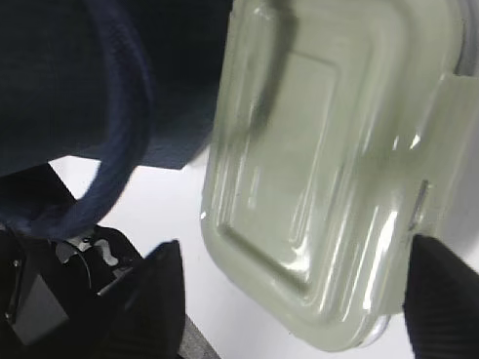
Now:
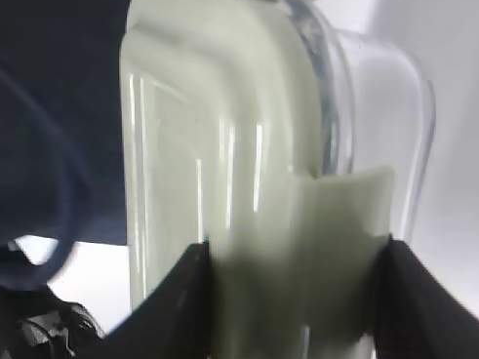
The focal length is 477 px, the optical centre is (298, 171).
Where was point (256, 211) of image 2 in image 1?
moved
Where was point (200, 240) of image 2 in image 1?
moved
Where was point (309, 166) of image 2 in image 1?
moved
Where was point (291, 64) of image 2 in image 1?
moved
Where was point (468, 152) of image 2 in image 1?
out of view
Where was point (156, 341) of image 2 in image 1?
on the gripper
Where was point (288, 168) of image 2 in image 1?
moved
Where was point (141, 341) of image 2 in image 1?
on the gripper
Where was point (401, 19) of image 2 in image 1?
out of view
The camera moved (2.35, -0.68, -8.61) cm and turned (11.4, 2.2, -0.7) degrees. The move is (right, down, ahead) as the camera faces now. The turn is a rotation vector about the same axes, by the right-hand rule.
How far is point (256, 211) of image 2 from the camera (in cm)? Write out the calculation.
Same point in image 1: it moved, so can't triangulate
Depth ~ 9.5 cm
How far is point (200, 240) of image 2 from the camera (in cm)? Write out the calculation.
Same point in image 1: it moved, so can't triangulate
Depth ~ 11.8 cm
